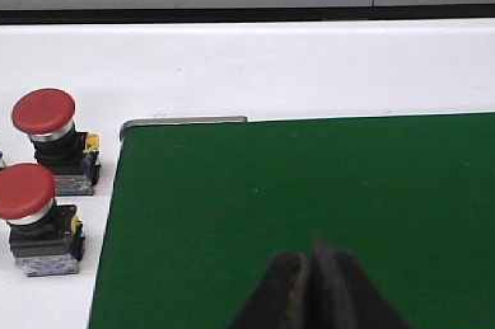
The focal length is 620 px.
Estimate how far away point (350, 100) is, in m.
0.506
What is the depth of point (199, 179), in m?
0.366
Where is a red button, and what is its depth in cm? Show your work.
Position in the image: (45, 111)
Edges: (12, 111), (74, 111)
Size in pixels = 74 - 12 = 62 px
Actual size ≈ 3.8 cm
Depth = focal length × actual size / size in pixels = 620 × 3.8 / 62 = 38.0 cm
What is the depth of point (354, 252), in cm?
33.3
